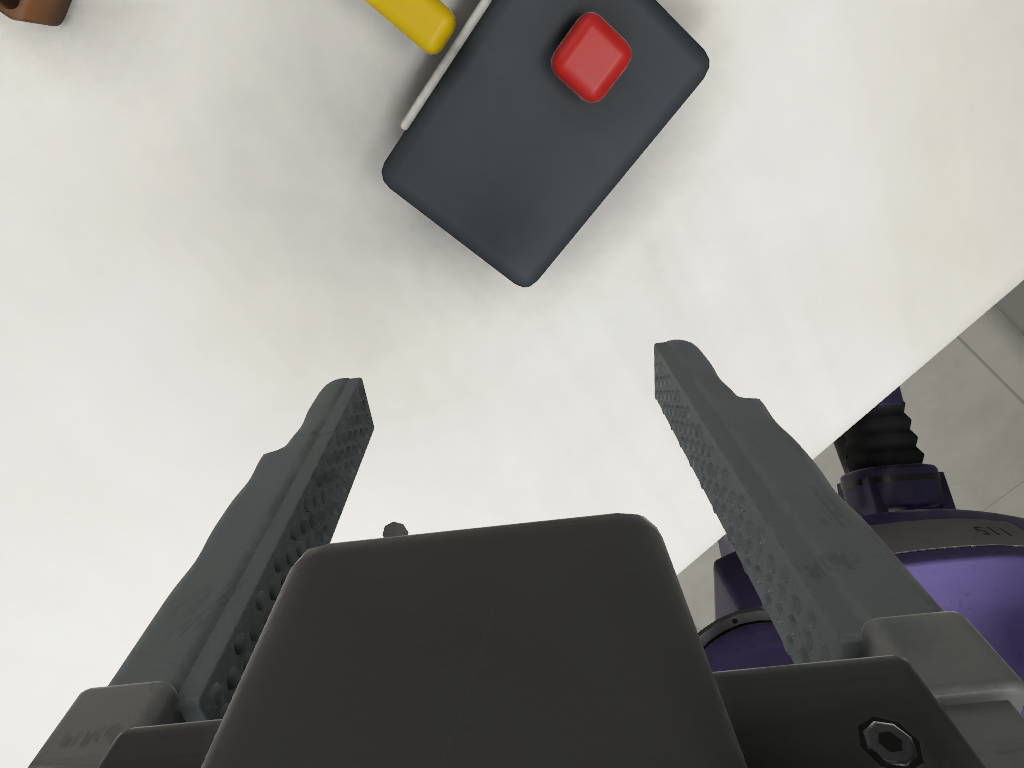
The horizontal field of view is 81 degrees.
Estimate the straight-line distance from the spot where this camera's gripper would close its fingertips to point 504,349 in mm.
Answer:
190

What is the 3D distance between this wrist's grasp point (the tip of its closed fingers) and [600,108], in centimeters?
15.2

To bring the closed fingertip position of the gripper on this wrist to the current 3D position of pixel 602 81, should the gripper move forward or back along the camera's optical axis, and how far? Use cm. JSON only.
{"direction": "forward", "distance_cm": 6.5}

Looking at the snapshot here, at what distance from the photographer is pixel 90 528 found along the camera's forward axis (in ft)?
1.344

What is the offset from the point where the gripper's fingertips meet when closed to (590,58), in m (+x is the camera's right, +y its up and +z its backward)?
(0.031, 0.126, -0.061)

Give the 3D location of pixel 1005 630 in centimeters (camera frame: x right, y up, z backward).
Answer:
(47.6, -23.8, -57.5)

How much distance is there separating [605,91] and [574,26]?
0.026m

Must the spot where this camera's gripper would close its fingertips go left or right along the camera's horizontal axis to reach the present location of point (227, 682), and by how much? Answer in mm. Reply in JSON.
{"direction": "left", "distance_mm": 39}

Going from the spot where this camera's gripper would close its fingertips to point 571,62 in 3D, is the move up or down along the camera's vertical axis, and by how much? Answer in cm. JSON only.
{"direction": "up", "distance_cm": 12.5}

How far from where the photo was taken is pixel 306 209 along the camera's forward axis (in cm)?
32.0

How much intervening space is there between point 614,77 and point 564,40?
2.4 cm

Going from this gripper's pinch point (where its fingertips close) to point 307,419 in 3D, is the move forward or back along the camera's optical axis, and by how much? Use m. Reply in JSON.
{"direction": "back", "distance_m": 0.022}

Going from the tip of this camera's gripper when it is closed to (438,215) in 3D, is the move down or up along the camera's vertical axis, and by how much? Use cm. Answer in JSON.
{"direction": "up", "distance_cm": 7.8}

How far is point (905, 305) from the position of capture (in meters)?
0.349

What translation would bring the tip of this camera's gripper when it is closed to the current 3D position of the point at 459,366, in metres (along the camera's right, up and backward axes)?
(-0.031, 0.011, -0.193)

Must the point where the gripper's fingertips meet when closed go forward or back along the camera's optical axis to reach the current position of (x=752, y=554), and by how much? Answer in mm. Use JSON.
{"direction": "back", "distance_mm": 67}

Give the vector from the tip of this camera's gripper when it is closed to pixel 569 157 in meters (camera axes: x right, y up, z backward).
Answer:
(0.026, 0.101, -0.095)

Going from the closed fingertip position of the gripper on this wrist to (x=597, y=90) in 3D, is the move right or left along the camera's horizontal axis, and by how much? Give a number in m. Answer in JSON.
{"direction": "right", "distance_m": 0.034}

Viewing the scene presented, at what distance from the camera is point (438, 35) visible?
23.1 centimetres

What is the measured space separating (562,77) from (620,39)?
0.025 meters
